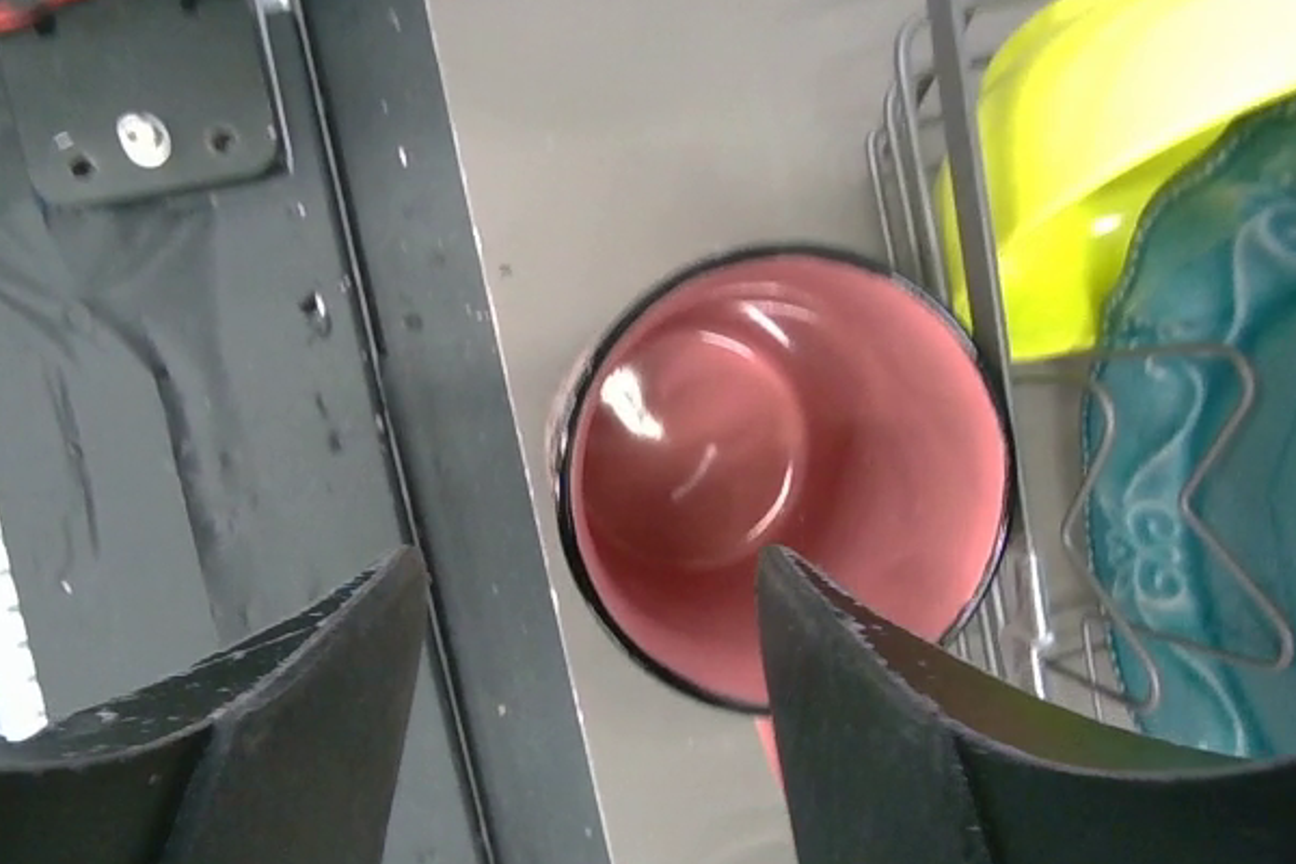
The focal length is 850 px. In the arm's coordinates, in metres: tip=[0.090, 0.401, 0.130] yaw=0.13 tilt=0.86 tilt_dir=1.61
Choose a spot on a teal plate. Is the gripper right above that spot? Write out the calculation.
Teal plate: pixel (1212, 268)
Going straight down, the gripper lands at: (588, 563)
Gap right in the picture ≈ 0.145 m
Gap up in the picture ≈ 0.063 m
Picture right, in the arm's axes = (cos(yaw), sin(yaw)) = (cos(0.13), sin(0.13)) = (0.992, 0.130)
Picture up, in the arm's axes = (-sin(yaw), cos(yaw)) = (-0.130, 0.992)
Move = gap right * picture right + gap up * picture up = 0.145 * (0.992, 0.130) + 0.063 * (-0.130, 0.992) = (0.136, 0.081) m
Target = tip + move = (0.090, 0.401) + (0.136, 0.081) = (0.226, 0.482) m
Length of the move = sqrt(0.136^2 + 0.081^2) = 0.158 m
Lined up (within 0.02 m)? 0.158 >= 0.02, so no
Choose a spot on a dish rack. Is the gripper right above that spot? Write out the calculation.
Dish rack: pixel (1055, 659)
Going straight down, the gripper lands at: (588, 563)
Gap right in the picture ≈ 0.167 m
Gap up in the picture ≈ -0.051 m
Picture right, in the arm's axes = (cos(yaw), sin(yaw)) = (cos(0.13), sin(0.13)) = (0.992, 0.130)
Picture up, in the arm's axes = (-sin(yaw), cos(yaw)) = (-0.130, 0.992)
Move = gap right * picture right + gap up * picture up = 0.167 * (0.992, 0.130) + (-0.051) * (-0.130, 0.992) = (0.172, -0.029) m
Target = tip + move = (0.090, 0.401) + (0.172, -0.029) = (0.262, 0.372) m
Length of the move = sqrt(0.172^2 + (-0.029)^2) = 0.174 m
Lined up (within 0.02 m)? 0.174 >= 0.02, so no
